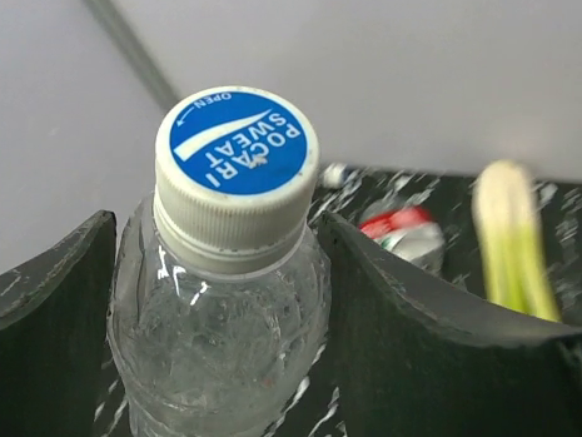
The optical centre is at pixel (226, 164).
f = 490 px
Can you work out the 3D position of the bottle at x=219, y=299 relative to the camera? Please use x right, y forward, z up and give the numbers in meters.
=> (-0.002, 0.113, -0.031)
